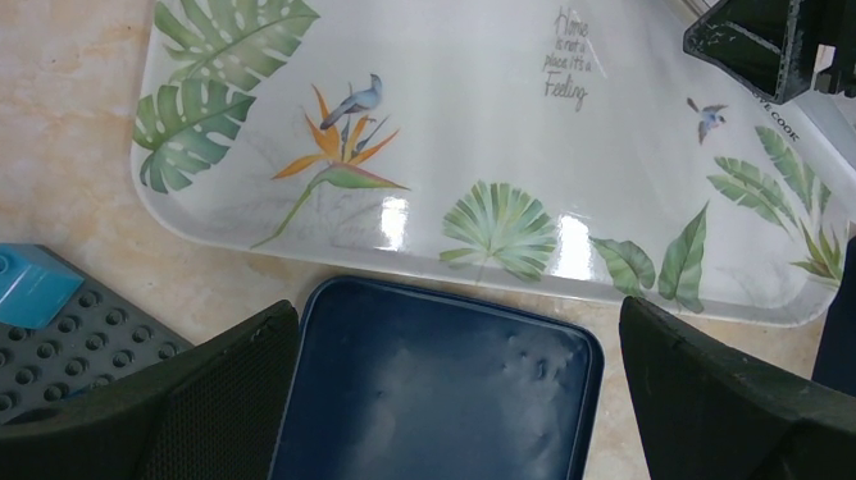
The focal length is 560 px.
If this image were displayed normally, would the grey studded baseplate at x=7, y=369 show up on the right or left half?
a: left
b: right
a
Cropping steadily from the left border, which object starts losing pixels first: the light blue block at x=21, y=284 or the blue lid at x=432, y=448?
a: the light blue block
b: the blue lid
a
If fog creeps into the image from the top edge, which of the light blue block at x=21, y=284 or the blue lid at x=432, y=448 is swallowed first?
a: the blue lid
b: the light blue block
b
